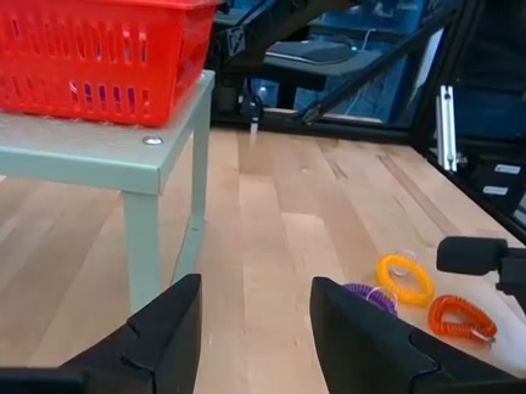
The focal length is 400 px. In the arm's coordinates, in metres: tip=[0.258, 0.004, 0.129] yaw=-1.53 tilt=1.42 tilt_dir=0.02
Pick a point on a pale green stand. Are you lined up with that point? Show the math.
Pale green stand: pixel (67, 139)
Going straight down, the gripper lands: below the picture
Offset right in the picture ≈ -0.078 m
Offset up in the picture ≈ 0.088 m
Picture right, in the arm's axes = (cos(yaw), sin(yaw)) = (cos(-1.53), sin(-1.53)) = (0.041, -0.999)
Picture up, in the arm's axes = (-sin(yaw), cos(yaw)) = (0.999, 0.041)
Move = offset right × picture right + offset up × picture up = -0.078 × (0.041, -0.999) + 0.088 × (0.999, 0.041) = (0.085, 0.082) m
New position = tip + move = (0.258, 0.004) + (0.085, 0.082) = (0.343, 0.086) m
Length of the move = √(0.085² + 0.082²) = 0.118 m
Lined up (within 0.02 m)? 0.118 ≥ 0.02, so no
